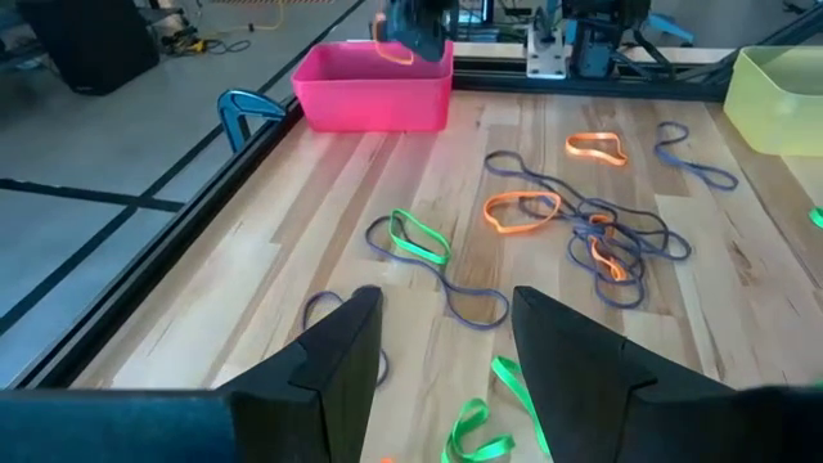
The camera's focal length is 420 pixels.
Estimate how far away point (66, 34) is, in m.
2.56
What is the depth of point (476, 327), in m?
0.29
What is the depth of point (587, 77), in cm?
53.6
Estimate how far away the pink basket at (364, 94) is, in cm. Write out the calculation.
Physical size ≈ 17.5 cm
Opposite edges: (293, 86), (450, 86)
Apparent size = 450 - 293 = 157 px
Depth = focal length × physical size / apparent size = 420 × 17.5 / 157 = 46.8 cm
